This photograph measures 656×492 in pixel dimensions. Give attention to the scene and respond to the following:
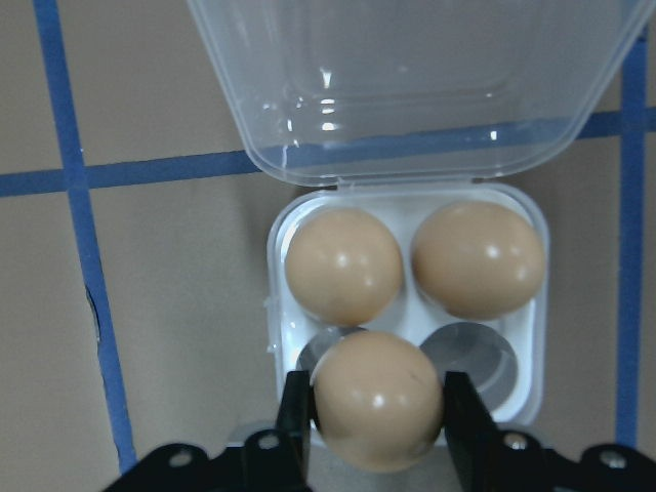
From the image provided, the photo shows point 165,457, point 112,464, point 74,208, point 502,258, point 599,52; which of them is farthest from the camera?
point 112,464

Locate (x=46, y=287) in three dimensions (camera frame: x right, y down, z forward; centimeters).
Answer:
(-13.4, 1.9, 22.2)

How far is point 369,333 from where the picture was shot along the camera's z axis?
0.508ft

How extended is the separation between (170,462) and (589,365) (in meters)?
0.19

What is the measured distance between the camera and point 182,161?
20.8 cm

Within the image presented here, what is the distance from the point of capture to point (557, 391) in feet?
0.71

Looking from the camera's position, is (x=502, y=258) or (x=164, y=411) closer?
(x=502, y=258)

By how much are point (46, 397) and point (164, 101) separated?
0.505 feet

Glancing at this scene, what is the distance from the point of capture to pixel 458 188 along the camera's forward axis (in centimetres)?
17.3

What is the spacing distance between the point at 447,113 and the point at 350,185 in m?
0.06

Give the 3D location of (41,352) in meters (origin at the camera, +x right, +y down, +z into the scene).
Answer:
(-0.140, 0.051, 0.227)

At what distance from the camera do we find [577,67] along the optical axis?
0.632ft

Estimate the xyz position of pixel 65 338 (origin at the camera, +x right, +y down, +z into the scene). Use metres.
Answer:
(-0.127, 0.044, 0.225)

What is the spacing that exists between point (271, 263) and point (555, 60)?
0.14m

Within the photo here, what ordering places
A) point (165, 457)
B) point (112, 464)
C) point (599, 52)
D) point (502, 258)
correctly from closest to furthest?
point (165, 457) → point (502, 258) → point (599, 52) → point (112, 464)

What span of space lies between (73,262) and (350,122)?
0.465 ft

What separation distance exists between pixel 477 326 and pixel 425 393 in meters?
0.07

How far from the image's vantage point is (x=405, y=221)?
0.18 m

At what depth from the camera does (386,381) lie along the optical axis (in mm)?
138

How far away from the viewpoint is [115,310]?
0.727 ft

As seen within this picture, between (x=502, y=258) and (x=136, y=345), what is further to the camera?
(x=136, y=345)

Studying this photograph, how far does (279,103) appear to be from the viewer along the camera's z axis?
20.1 centimetres
